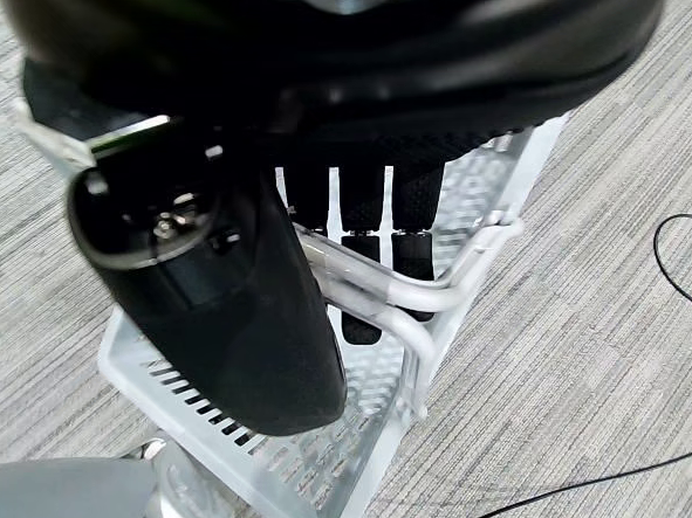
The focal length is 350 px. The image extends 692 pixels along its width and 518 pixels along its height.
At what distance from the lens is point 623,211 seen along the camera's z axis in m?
0.80

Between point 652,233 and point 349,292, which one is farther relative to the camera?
point 652,233

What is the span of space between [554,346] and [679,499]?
367mm

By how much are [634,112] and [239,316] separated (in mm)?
1157

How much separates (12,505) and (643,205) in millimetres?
1074

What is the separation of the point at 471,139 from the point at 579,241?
2.760 feet

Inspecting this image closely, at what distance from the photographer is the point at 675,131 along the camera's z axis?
0.90m

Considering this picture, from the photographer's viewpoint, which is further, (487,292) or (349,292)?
(487,292)

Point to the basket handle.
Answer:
[429,296]

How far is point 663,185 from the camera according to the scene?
84.0 centimetres

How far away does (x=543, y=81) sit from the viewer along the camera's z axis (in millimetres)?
57

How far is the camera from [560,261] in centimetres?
74.5

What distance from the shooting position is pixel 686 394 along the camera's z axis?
695 millimetres

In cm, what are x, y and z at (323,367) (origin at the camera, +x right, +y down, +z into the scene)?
(-0.5, 2.5, 8.0)

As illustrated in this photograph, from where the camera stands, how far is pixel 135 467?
202 mm

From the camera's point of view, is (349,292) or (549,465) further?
(549,465)

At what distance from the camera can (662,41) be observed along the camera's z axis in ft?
3.25

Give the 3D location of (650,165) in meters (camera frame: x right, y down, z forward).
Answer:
(0.704, -0.216, 0.852)
